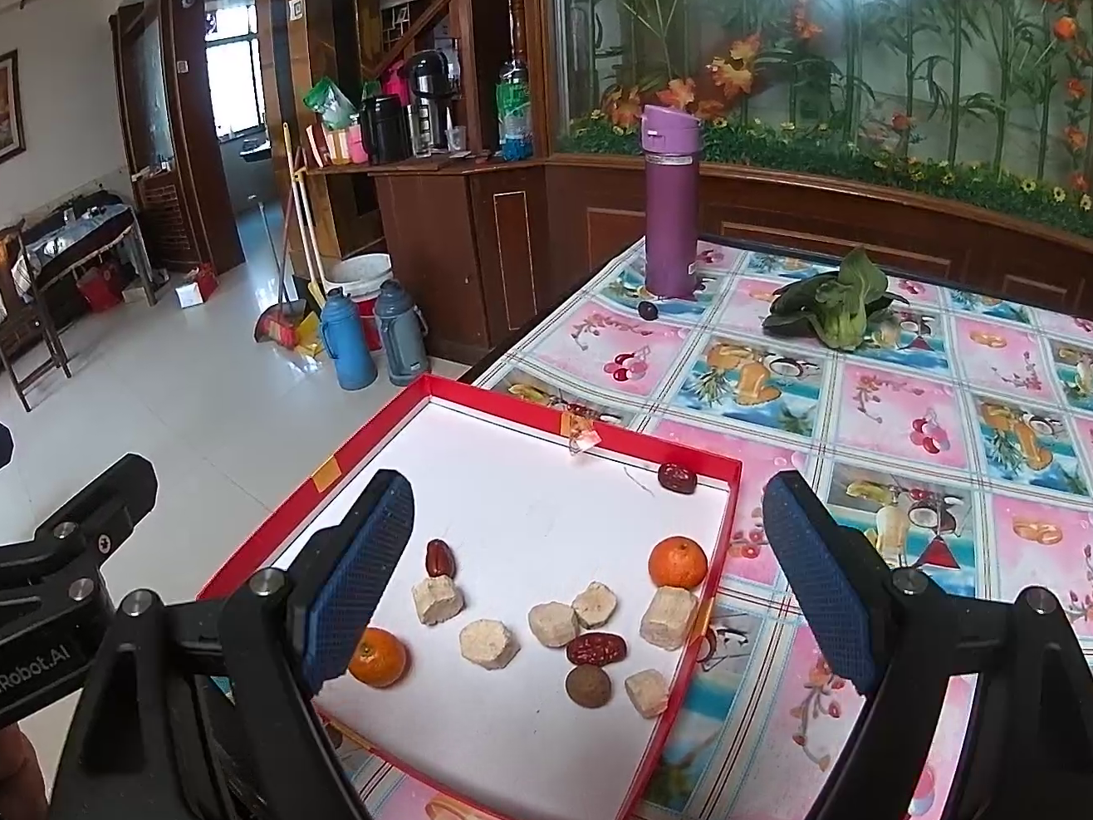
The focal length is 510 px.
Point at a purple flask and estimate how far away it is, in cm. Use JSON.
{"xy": [671, 203], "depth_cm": 54.9}
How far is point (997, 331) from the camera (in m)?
0.476
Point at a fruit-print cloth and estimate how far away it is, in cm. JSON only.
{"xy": [968, 439], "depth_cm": 34.7}
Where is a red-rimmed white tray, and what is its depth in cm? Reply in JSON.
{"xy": [512, 406], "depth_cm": 38.2}
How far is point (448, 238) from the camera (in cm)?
157.2
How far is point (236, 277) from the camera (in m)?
2.801
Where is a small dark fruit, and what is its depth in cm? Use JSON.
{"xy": [649, 311], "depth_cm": 55.1}
